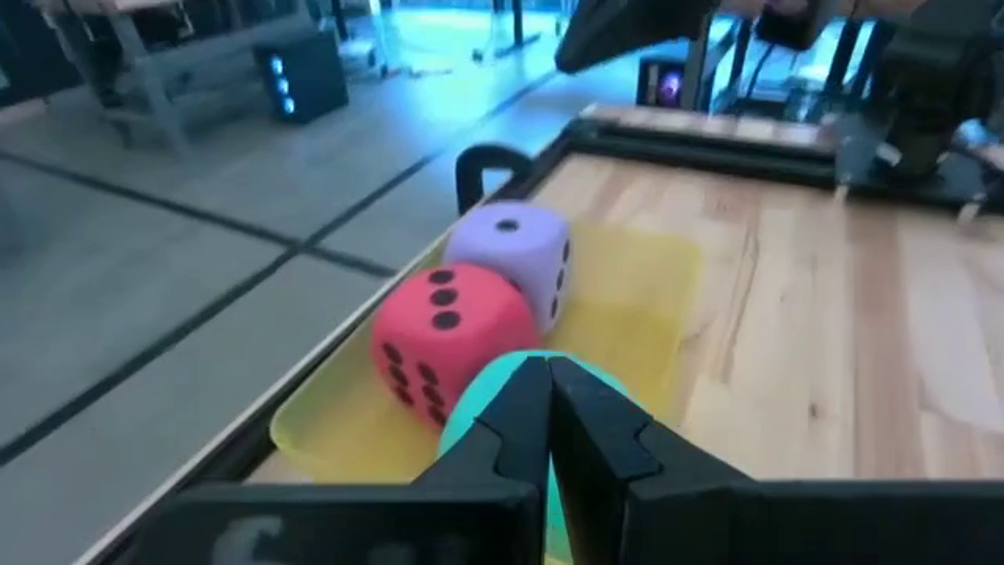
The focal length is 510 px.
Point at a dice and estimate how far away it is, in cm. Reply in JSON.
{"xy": [455, 319], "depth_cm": 29.1}
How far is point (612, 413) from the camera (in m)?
0.078
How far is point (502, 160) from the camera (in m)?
0.583
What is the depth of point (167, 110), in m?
2.881
